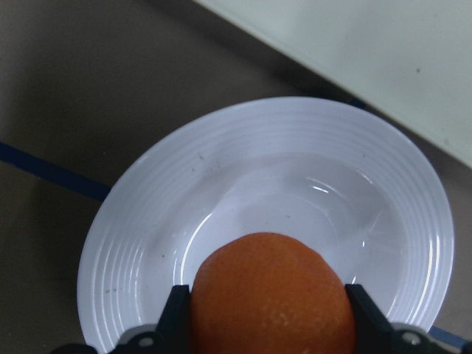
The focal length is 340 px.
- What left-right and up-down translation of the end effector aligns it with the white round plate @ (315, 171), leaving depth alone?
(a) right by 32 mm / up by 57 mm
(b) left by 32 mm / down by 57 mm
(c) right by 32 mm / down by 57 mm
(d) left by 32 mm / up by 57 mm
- (a) right by 32 mm / up by 57 mm
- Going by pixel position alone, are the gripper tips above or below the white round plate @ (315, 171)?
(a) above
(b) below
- (b) below
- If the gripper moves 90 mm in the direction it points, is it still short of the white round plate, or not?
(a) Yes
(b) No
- (b) No
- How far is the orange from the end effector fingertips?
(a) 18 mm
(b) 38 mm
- (b) 38 mm
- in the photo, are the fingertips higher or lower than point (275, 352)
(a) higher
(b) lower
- (a) higher
